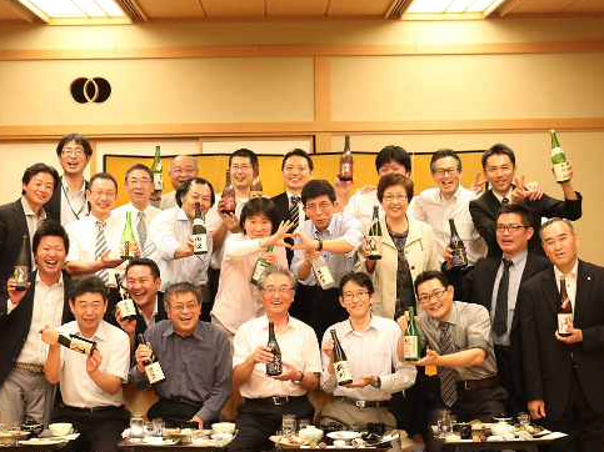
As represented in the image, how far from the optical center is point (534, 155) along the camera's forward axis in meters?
7.57

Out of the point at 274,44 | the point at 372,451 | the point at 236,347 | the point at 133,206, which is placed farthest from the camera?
the point at 274,44

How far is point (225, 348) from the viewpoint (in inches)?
172

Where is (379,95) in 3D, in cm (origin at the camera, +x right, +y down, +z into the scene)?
(80, -134, 753)

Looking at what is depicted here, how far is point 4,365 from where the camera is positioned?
4.35 m

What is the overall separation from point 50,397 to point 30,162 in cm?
375

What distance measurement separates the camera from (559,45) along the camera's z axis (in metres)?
7.57

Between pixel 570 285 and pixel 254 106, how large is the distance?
3.95m

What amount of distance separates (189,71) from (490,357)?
4.48 meters

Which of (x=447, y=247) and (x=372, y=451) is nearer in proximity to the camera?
(x=372, y=451)

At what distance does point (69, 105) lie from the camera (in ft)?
24.4

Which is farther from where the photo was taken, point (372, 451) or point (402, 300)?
point (402, 300)

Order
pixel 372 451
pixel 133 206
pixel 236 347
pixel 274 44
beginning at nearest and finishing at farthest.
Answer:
pixel 372 451 → pixel 236 347 → pixel 133 206 → pixel 274 44

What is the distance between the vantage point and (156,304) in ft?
15.6

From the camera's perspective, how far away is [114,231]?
4.94 meters

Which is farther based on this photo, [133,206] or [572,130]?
[572,130]

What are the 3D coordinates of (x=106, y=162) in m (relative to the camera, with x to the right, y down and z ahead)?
(-1.84, -0.60, 6.83)

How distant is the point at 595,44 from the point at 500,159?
329 cm

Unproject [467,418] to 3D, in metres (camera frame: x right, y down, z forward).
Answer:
(1.00, 1.17, 4.48)

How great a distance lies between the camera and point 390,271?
4.74 metres

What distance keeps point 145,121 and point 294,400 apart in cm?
406

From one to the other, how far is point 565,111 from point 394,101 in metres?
1.77

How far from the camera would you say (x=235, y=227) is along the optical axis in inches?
197
